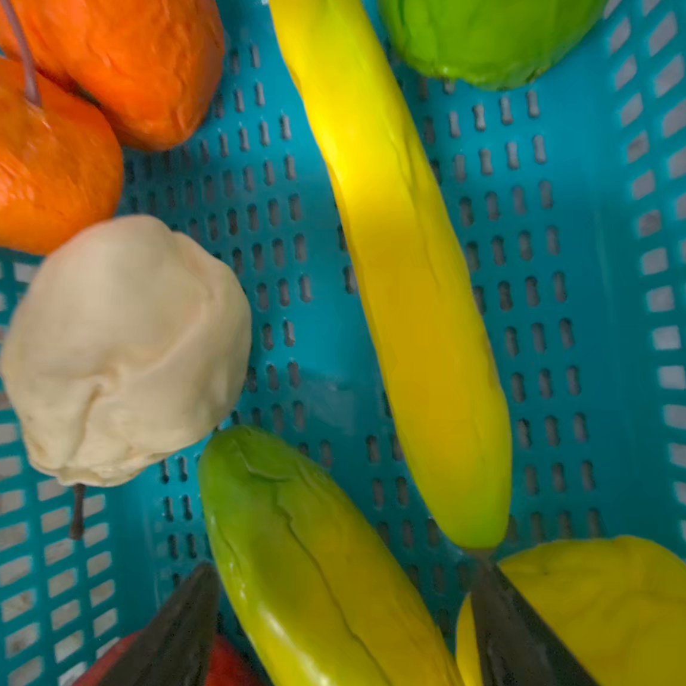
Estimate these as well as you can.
Would the claim 'the green-yellow fruit at (313, 557) sits to the left of the pale pear at (127, 353) from the camera's view' be accurate? no
In the camera image, which way should you move to go from the banana at (405, 278) toward the pale pear at (127, 353), left or right? left
If this photo were rotated 90 degrees counterclockwise, would the green-yellow fruit at (313, 557) end up below or above the yellow fruit at (635, 618)? below
If one arm comes in from the left edge of the photo and another from the right, which arm is nearer to the yellow fruit at (635, 618), left or right? right
